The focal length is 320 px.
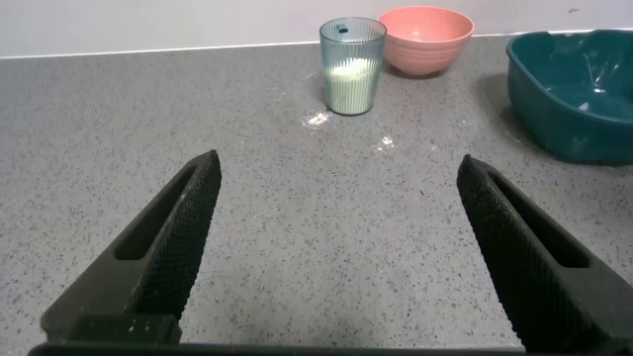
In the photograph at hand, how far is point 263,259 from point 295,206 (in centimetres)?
6.9

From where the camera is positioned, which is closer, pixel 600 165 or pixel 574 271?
pixel 574 271

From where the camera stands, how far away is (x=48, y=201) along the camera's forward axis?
36.3 cm

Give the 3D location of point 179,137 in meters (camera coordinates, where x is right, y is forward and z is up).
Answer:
(-0.179, 0.436, 0.053)

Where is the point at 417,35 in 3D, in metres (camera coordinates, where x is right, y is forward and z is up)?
(0.185, 0.548, 0.244)

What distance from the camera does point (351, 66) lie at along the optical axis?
0.395m

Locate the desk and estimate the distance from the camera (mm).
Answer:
(326, 257), 297 mm

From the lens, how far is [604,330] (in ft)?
0.201

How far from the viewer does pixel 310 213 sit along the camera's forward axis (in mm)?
335

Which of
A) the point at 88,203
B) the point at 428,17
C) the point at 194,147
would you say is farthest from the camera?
the point at 428,17

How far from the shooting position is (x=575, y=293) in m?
0.068

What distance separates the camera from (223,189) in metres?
0.365

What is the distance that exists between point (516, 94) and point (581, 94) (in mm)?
138

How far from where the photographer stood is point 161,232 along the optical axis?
8.1cm

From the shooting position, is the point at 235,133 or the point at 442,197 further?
the point at 235,133

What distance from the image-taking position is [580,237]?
0.985 ft

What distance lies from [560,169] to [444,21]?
30.8 centimetres

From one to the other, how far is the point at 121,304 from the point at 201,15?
653 mm
